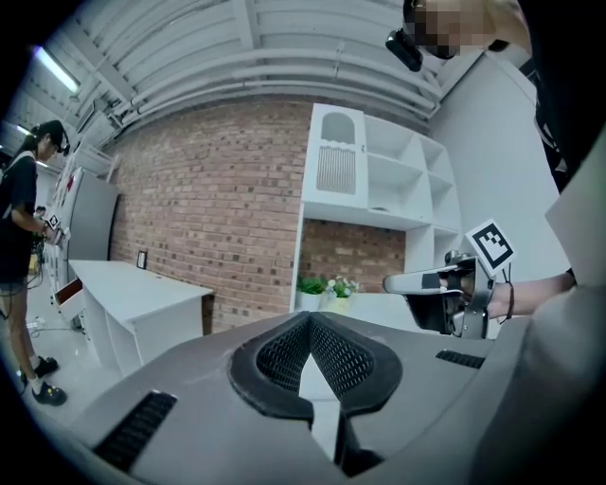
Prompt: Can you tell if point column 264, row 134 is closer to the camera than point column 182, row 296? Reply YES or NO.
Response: NO

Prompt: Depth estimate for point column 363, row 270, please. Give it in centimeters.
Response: Around 89.8 cm.

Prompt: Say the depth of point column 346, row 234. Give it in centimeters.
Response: I'd estimate 91.4 cm.

